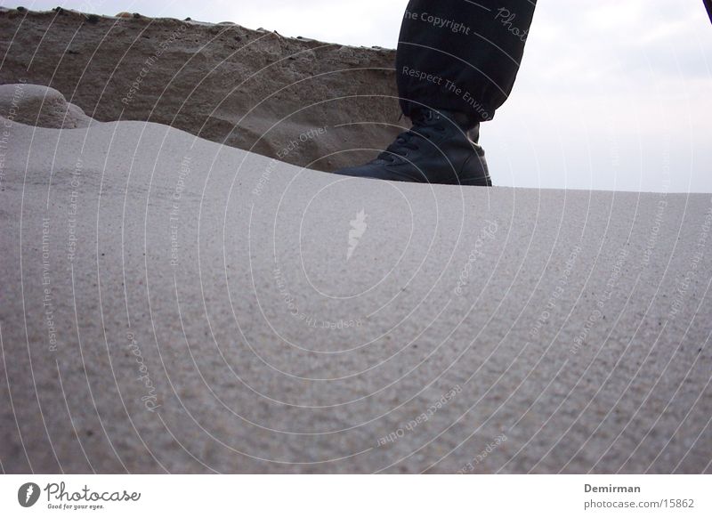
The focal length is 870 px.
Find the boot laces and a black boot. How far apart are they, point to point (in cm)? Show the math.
Boot laces: at (411, 136), depth ≈ 156.8 cm
Black boot: at (431, 152), depth ≈ 155.1 cm
Gap across the image ≈ 4.6 cm
Depth gap = 156.8 - 155.1 = 1.7 cm
Straight-line distance = sqrt(gap across the image^2 + depth gap^2) = sqrt(4.6^2 + 1.7^2) = 4.9 cm
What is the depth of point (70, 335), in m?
0.882
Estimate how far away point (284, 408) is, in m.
0.820
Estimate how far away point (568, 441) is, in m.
0.806
